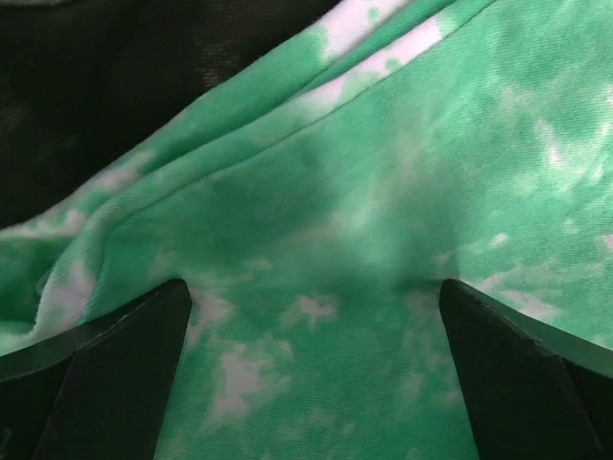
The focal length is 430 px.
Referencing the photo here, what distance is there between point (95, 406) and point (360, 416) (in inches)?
3.22

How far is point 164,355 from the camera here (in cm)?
12.6

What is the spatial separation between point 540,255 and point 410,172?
0.049 meters

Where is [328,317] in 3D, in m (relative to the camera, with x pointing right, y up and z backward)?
(0.007, -0.029, -0.143)

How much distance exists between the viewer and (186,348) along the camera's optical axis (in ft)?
0.465

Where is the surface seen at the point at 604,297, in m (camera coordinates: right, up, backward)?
(0.093, -0.021, -0.130)

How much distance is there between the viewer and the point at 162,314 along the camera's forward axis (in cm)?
12.4

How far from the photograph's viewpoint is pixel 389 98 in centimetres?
12.3

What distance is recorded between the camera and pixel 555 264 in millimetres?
133

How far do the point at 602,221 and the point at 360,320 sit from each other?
82mm

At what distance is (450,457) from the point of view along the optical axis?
135 millimetres

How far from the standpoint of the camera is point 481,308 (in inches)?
4.53

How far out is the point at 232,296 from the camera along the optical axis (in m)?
0.143

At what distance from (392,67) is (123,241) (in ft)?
0.304

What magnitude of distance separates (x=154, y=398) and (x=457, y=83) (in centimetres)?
12.3

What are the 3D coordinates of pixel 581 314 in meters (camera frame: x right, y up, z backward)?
(0.088, -0.027, -0.133)

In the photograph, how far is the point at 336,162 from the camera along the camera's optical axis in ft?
0.410

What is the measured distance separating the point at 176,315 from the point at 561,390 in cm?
10.4
